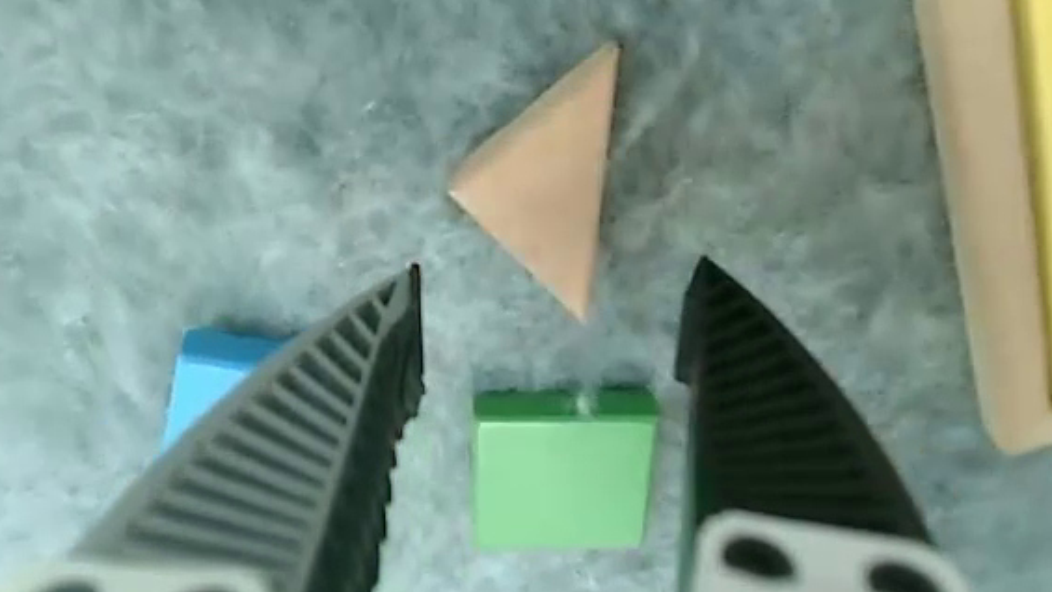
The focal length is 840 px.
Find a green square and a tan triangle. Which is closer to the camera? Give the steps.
Green square: at (566, 464), depth ~ 16.0 cm
Tan triangle: at (546, 187), depth ~ 13.0 cm
Comparison: 13.0 < 16.0
Answer: tan triangle
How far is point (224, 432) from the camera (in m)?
0.09
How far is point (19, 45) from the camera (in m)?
0.12
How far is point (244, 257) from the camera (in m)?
0.14
